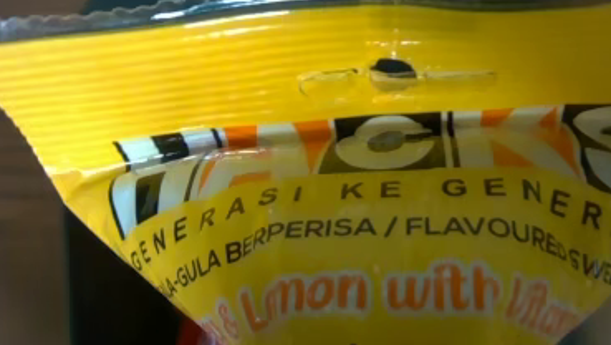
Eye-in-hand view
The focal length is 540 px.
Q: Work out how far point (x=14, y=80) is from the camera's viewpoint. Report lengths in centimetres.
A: It's 11.9 cm away.
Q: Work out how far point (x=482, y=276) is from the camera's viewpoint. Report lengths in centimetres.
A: It's 8.2 cm away.
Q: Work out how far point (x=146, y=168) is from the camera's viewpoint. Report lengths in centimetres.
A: It's 12.5 cm away.
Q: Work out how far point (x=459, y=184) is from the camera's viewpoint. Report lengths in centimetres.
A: It's 9.7 cm away.
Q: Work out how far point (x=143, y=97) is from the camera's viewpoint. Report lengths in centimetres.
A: It's 11.7 cm away.
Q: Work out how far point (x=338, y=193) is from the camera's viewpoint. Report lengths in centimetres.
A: It's 10.3 cm away.
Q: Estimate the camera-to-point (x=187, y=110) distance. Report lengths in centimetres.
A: I'd estimate 11.8 cm.
